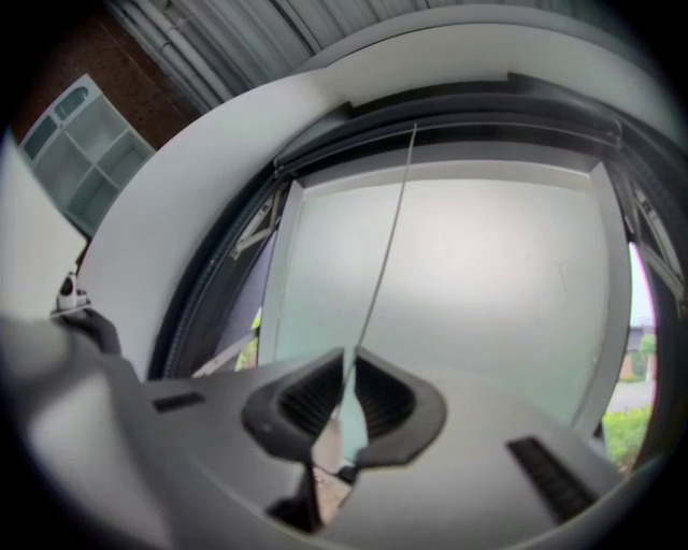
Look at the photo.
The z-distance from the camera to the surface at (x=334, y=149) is 29.4 cm.
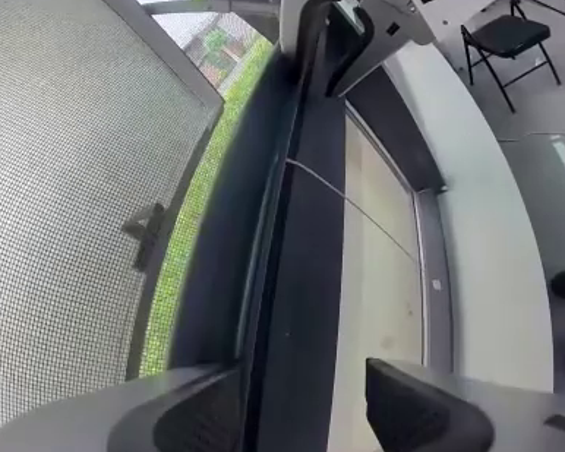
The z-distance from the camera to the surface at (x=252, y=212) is 11.3 cm.
